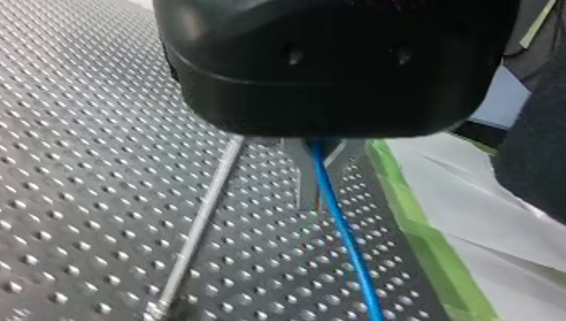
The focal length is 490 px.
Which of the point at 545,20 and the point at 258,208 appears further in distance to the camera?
the point at 545,20

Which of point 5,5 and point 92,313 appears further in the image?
point 5,5

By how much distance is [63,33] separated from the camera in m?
0.53

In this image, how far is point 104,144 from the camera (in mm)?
359

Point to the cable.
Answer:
(344, 236)

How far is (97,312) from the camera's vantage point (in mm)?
225

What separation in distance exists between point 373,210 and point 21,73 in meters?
0.32

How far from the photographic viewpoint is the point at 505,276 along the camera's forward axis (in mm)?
440

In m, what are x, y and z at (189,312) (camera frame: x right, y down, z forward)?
(-0.047, 0.077, 0.246)

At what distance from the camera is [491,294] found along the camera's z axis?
39.6 centimetres

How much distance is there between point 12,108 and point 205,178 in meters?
0.14

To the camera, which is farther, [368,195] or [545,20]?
[545,20]

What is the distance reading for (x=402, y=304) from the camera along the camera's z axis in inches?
13.01

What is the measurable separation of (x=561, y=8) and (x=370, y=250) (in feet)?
3.53

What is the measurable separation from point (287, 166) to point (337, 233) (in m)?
0.10

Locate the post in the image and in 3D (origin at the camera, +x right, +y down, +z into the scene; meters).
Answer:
(202, 229), at (-0.037, 0.031, 0.221)

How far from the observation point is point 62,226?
26.5 cm

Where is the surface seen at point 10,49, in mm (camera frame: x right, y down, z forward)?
(-242, -99, 439)

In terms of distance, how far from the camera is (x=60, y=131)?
350 mm
